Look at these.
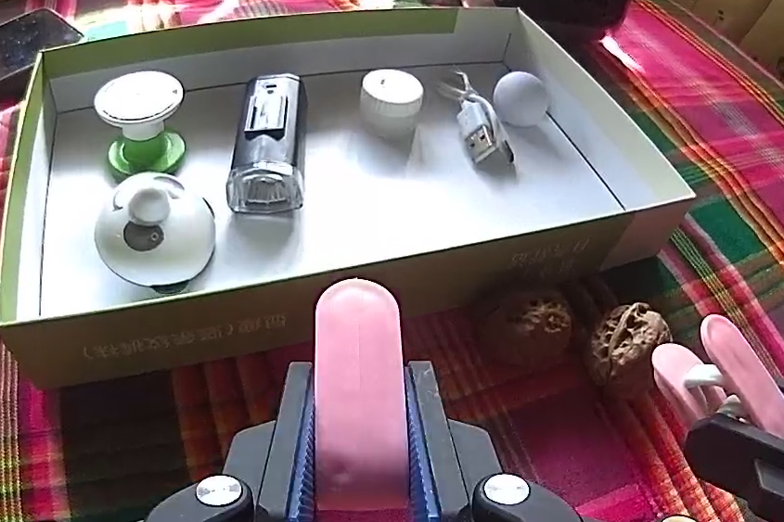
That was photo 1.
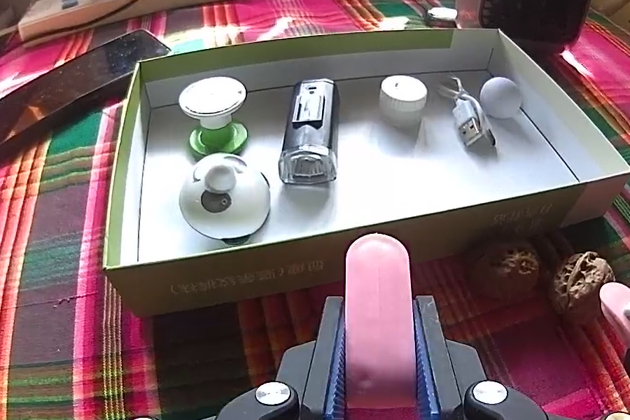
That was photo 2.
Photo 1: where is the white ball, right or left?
right

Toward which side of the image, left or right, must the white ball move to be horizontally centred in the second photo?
left

